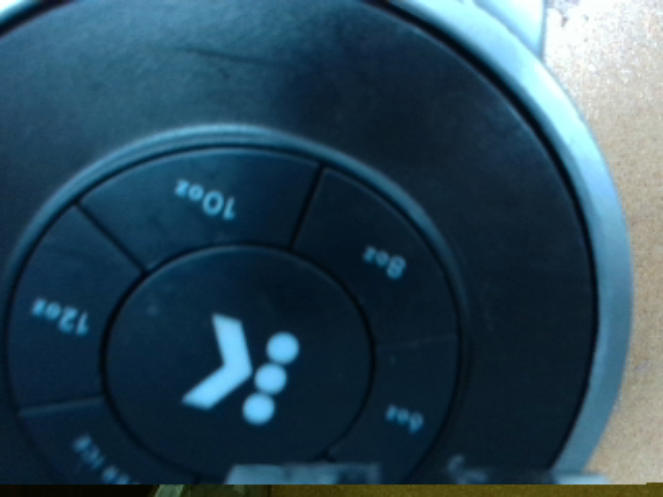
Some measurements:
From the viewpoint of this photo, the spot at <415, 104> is 8.5 centimetres away.
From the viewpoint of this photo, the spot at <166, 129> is 8.2 centimetres away.
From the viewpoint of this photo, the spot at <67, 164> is 8.3 centimetres away.
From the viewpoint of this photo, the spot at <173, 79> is 8.1 centimetres away.
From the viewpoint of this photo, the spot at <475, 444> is 10.2 centimetres away.
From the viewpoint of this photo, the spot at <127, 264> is 8.7 centimetres away.
